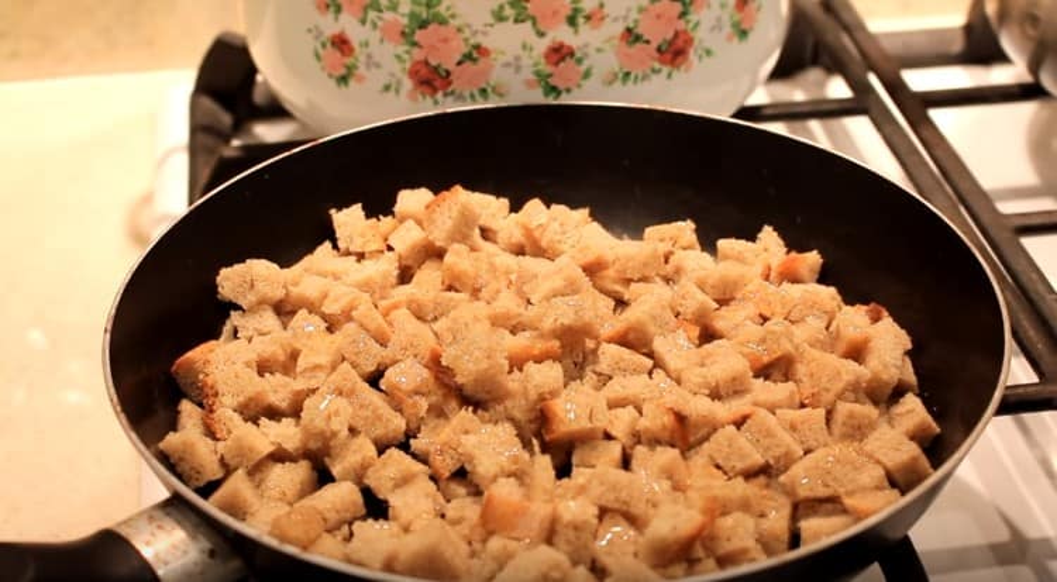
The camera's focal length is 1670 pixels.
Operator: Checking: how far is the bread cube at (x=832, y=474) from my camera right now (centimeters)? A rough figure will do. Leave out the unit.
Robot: 45
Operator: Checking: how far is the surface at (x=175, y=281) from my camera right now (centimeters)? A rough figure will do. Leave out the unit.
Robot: 51
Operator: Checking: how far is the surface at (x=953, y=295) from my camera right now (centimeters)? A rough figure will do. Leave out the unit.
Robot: 49
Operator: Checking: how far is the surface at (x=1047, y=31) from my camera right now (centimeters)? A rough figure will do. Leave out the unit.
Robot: 58
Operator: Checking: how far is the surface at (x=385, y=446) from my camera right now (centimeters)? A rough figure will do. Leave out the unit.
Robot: 47
